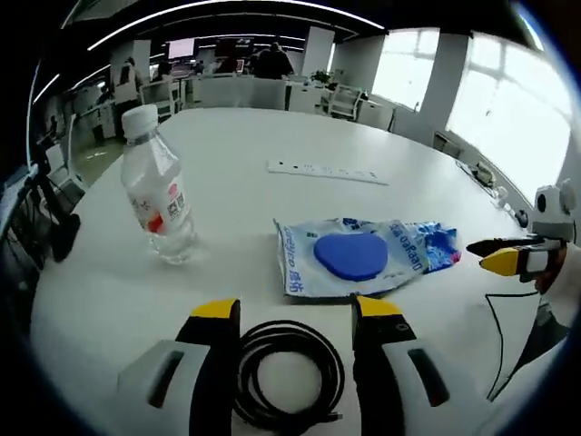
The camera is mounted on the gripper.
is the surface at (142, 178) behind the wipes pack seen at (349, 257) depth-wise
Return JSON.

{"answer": false}

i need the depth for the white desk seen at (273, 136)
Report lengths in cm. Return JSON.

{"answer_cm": 52.9}

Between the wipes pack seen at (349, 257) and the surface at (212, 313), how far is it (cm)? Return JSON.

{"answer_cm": 18.7}

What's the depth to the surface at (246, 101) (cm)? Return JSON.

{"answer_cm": 82.6}

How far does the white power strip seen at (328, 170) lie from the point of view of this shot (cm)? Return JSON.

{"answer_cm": 42.3}

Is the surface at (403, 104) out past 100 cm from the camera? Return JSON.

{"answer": true}

